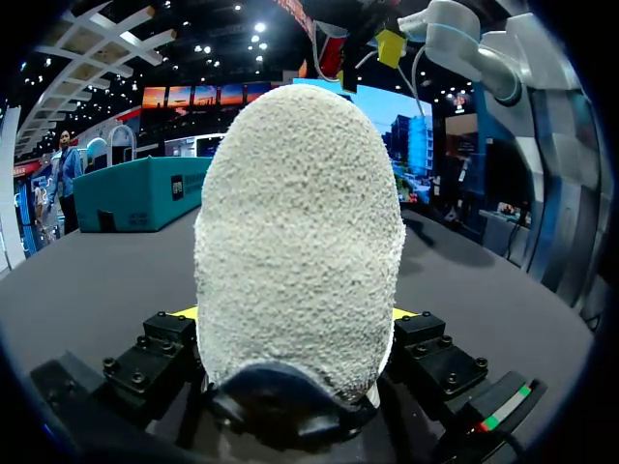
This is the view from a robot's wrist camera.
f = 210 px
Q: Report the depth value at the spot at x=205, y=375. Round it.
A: The camera is 0.06 metres from the spot at x=205, y=375.
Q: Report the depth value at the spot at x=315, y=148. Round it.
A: The camera is 0.05 metres from the spot at x=315, y=148.
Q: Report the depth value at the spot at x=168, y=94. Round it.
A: The camera is 3.71 metres from the spot at x=168, y=94.
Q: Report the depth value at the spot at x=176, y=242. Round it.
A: The camera is 0.28 metres from the spot at x=176, y=242.
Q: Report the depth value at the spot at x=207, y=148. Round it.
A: The camera is 4.52 metres from the spot at x=207, y=148.
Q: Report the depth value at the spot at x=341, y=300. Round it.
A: The camera is 0.05 metres from the spot at x=341, y=300.
